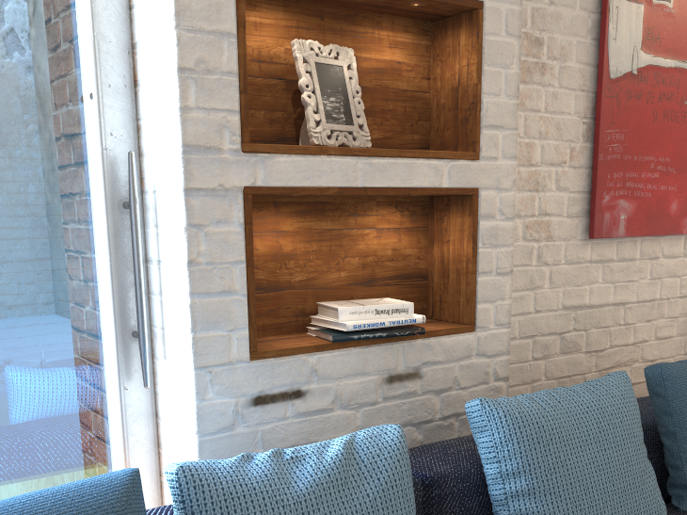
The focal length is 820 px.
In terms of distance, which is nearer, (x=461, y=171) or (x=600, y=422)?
(x=600, y=422)

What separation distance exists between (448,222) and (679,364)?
72 centimetres

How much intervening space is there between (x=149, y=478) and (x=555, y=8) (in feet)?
5.78

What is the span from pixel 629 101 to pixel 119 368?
5.95 feet

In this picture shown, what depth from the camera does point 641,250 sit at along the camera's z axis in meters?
2.87

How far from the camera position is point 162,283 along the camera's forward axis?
181 centimetres

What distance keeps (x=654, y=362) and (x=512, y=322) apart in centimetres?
78

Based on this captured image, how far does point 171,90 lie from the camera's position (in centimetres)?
170

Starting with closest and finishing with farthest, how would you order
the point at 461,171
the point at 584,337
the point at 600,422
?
1. the point at 600,422
2. the point at 461,171
3. the point at 584,337

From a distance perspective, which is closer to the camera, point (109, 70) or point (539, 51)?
point (109, 70)

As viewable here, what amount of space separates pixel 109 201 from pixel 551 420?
109 cm

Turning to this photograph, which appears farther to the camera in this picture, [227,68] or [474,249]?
[474,249]

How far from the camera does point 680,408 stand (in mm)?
2115

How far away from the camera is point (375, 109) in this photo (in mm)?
2183

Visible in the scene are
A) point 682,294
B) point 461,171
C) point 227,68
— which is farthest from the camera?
point 682,294

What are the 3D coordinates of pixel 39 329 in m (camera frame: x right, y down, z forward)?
(-0.67, 0.16, 1.80)

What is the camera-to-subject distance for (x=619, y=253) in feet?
9.18

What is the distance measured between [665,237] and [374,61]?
4.50 ft

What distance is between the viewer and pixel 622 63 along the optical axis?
269cm

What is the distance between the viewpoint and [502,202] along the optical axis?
87.4 inches

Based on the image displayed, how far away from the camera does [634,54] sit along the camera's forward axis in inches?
107

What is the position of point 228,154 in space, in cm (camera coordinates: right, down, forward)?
(-24, -21, 175)

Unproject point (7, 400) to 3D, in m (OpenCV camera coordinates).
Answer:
(-0.73, 0.31, 1.76)
